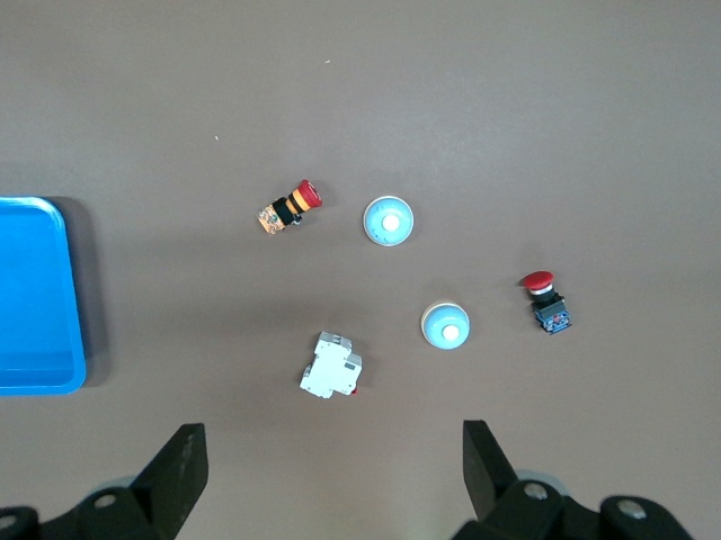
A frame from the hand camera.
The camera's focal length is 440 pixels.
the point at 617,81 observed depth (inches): 20.8
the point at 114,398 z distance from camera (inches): 24.2
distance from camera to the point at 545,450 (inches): 24.7
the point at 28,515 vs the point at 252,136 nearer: point at 28,515
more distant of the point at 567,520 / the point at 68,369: point at 68,369
